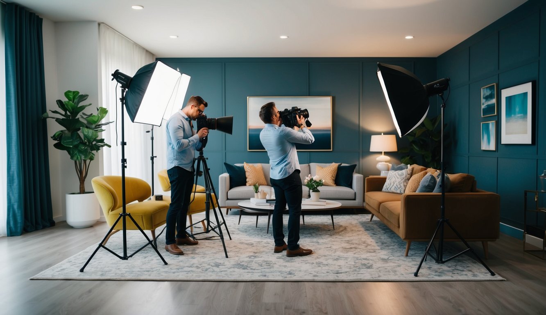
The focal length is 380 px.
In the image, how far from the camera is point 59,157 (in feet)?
16.5

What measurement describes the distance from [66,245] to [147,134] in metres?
2.93

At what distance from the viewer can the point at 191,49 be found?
613 centimetres

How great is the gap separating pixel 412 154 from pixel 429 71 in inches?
58.3

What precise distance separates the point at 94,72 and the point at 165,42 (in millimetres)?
1247

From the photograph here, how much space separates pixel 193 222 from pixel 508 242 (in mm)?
3713

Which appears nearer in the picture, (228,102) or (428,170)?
(428,170)

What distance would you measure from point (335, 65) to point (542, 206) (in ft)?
12.7

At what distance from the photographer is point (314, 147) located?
22.0ft

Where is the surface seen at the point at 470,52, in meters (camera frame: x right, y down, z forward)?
(2.81, -1.49, 5.44)

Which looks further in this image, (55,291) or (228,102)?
(228,102)

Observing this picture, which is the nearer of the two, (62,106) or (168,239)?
(168,239)

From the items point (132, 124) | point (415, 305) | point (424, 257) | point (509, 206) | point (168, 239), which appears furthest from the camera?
point (132, 124)

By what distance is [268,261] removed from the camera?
130 inches

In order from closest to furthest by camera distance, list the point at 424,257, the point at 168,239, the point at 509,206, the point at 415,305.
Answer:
1. the point at 415,305
2. the point at 424,257
3. the point at 168,239
4. the point at 509,206

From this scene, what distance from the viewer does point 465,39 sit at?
561cm

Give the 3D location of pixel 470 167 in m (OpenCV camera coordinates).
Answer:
(2.81, 0.14, 5.46)

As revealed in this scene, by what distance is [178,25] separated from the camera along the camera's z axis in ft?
16.1

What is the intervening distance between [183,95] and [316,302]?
261 centimetres

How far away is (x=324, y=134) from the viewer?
6680 mm

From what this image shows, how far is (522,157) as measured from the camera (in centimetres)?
425

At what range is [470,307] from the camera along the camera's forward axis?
2.34m

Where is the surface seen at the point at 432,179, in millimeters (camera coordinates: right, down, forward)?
(1580, 221, 3801)
